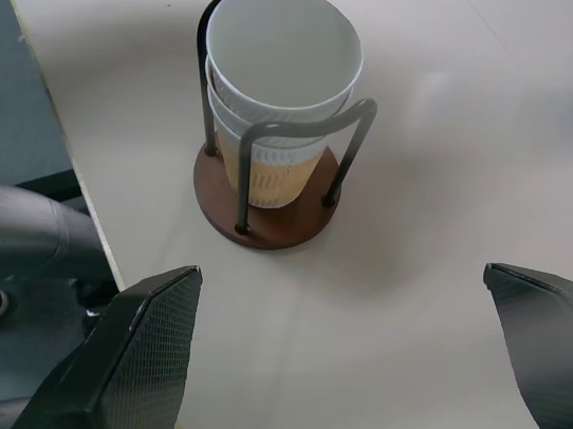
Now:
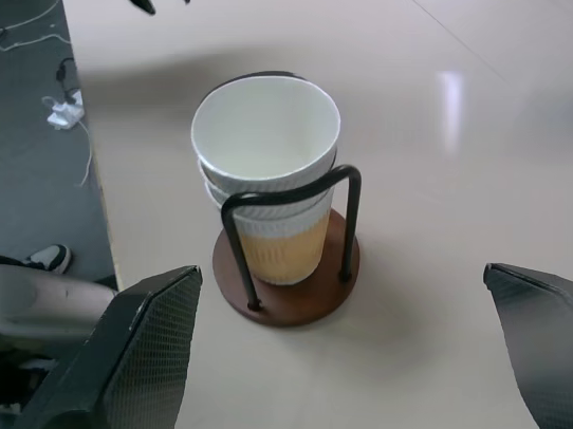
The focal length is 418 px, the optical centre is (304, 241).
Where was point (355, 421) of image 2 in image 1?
[335, 335]
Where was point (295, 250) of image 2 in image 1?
[293, 178]
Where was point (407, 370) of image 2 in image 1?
[380, 291]
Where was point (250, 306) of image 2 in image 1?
[236, 229]
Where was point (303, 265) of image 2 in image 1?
[294, 191]
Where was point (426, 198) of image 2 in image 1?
[401, 129]
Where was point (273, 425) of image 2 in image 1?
[261, 340]
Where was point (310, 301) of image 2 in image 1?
[294, 226]
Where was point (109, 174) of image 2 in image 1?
[60, 71]
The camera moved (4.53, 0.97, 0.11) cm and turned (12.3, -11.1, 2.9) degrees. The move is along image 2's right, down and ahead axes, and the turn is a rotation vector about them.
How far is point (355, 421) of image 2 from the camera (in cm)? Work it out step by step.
In image 1: (335, 335)
Lens distortion: small
With the camera's turn undone = (335, 335) rotated by (-12.3, 11.1, -2.9) degrees = (433, 437)
Disparity in x = 433 - 355 = 78 px
Pixels from centre = 433 - 304 = 129 px
Depth = (focal length × move right - pixels from centre × move ahead) / disparity = (418 × 4.53 - 129 × 0.11) / 78 = (1893.54 - 14.19) / 78 = 1879.35 / 78 = 24.1 cm
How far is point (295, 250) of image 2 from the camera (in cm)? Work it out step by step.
In image 1: (293, 178)
Lens distortion: small
With the camera's turn undone = (293, 178) rotated by (-12.3, 11.1, -2.9) degrees = (374, 267)
Disparity in x = 374 - 295 = 79 px
Pixels from centre = 374 - 304 = 70 px
Depth = (focal length × move right - pixels from centre × move ahead) / disparity = (418 × 4.53 - 70 × 0.11) / 79 = (1893.54 - 7.7) / 79 = 1885.84 / 79 = 23.9 cm
